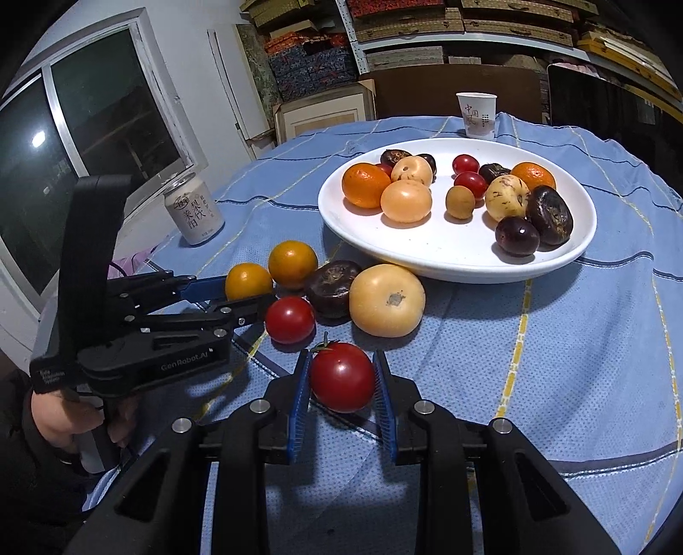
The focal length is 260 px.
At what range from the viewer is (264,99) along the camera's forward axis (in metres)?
1.26

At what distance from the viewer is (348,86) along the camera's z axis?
1043 mm

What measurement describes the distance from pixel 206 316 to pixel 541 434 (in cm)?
19.1

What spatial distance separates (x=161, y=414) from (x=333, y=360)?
6.08 inches

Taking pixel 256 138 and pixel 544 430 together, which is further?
pixel 256 138

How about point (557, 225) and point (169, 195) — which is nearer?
point (557, 225)

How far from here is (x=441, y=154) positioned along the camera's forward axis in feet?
0.92

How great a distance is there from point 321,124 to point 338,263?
1.38 m

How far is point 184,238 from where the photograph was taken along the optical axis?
317 mm

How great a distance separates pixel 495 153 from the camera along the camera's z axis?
0.25 meters

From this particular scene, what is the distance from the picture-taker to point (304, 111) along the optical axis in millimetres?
1226

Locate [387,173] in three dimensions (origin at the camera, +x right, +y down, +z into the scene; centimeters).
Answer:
(4.4, -11.8, 24.1)

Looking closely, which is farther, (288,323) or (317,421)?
(288,323)

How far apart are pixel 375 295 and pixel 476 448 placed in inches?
3.62

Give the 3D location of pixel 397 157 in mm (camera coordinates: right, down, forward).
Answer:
(61, -151, 264)

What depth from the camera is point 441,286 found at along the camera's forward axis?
0.17 m

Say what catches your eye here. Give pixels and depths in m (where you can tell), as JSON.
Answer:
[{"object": "stemmed red tomato", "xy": [341, 376], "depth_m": 0.102}, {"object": "blue cloth", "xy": [576, 363]}]

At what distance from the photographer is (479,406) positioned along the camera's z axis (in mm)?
111
